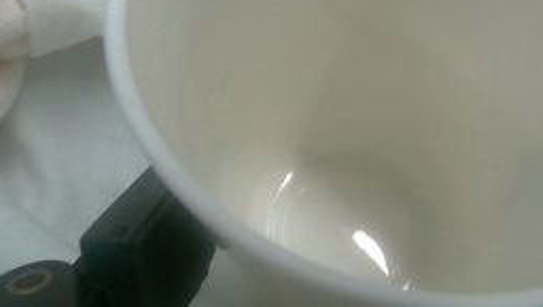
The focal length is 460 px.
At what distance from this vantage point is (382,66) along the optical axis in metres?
0.109

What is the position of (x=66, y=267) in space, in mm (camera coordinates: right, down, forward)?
(-28, 16, 68)

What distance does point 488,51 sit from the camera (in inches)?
3.51

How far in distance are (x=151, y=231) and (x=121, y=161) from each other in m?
0.088

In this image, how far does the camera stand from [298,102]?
0.119 metres

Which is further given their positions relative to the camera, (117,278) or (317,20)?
(317,20)

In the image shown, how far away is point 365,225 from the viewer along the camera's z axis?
0.131 m

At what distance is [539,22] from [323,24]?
0.042 m

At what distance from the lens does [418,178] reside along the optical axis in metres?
0.127

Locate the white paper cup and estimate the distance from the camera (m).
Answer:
(427, 113), 0.112 m

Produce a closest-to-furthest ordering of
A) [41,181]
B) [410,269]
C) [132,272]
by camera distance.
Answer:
[132,272], [410,269], [41,181]

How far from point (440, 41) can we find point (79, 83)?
122 mm

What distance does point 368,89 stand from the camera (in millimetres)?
117

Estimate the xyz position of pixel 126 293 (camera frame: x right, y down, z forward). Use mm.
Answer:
(-21, 20, 69)

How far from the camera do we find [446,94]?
0.341 feet

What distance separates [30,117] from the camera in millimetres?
159

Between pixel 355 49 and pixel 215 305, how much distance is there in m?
0.065
